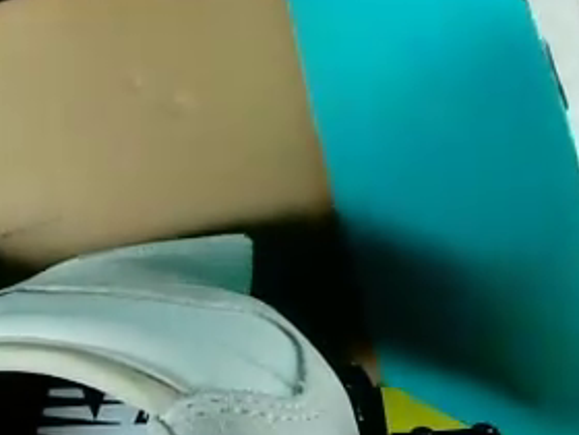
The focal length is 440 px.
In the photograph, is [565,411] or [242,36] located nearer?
[565,411]

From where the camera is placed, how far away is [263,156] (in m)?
0.220

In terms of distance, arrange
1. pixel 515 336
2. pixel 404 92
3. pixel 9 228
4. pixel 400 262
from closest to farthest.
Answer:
pixel 515 336, pixel 404 92, pixel 400 262, pixel 9 228

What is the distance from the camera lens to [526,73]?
0.085 meters

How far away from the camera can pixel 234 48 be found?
0.725 feet

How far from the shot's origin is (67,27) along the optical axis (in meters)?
0.202

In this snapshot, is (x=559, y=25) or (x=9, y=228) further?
(x=559, y=25)

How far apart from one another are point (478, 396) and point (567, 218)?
0.080 metres

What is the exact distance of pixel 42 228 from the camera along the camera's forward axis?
7.68 inches

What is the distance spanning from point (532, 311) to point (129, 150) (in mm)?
188

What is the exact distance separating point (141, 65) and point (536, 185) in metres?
0.194

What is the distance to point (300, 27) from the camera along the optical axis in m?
0.217

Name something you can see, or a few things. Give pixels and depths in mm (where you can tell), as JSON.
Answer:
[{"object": "teal shoebox", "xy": [447, 94], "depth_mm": 116}, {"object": "white sneaker", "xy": [98, 365]}]

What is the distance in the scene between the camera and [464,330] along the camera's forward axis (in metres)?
0.135

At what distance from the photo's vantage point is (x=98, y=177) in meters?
0.203

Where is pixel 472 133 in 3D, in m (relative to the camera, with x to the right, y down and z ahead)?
(0.049, -0.023, 0.111)

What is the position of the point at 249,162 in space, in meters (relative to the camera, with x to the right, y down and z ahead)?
(-0.020, -0.027, 0.219)

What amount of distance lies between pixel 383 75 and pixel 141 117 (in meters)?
0.124
